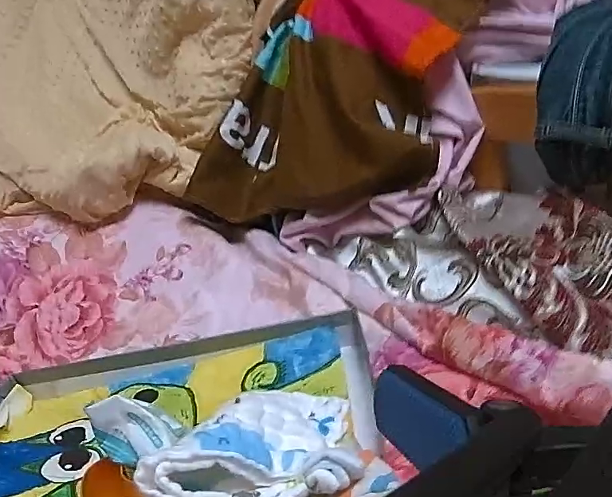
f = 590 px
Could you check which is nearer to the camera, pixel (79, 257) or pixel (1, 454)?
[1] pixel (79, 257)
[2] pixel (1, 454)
2
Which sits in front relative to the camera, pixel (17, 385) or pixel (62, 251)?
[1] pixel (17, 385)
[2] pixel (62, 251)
1
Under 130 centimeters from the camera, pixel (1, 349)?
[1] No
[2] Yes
2
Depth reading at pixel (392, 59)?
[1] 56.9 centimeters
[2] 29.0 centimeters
1
